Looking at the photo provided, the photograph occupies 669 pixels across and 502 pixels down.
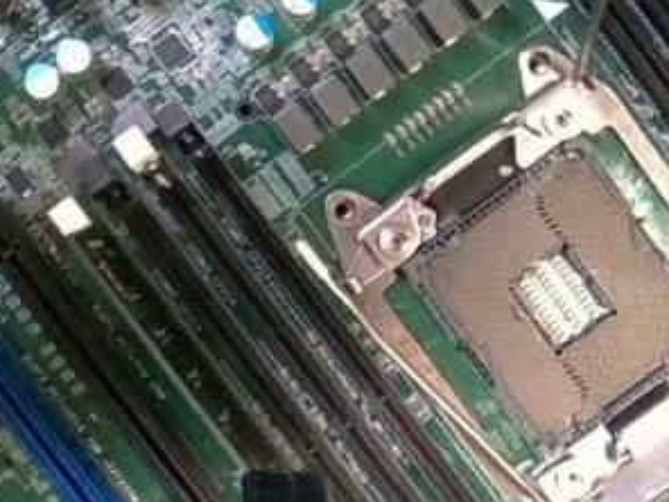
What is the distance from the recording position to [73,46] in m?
0.20

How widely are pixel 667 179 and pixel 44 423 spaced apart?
15.5 centimetres

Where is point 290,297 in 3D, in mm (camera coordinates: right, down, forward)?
(-11, 11, 210)

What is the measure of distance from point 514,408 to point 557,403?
0.01 metres

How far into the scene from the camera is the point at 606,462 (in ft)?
0.71

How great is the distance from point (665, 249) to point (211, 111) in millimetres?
111

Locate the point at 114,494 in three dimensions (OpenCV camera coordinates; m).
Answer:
(-0.052, 0.058, 0.207)

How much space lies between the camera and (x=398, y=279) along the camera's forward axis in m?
0.21

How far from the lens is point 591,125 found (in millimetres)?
214

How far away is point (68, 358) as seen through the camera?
19.7 centimetres

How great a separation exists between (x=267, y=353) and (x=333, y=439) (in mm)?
26

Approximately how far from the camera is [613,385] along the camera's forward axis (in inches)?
8.58

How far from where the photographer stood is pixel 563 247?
0.707 feet

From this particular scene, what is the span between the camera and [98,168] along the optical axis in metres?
0.19

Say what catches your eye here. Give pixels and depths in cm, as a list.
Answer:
- open square silver processor socket (577, 301): 21.8 cm
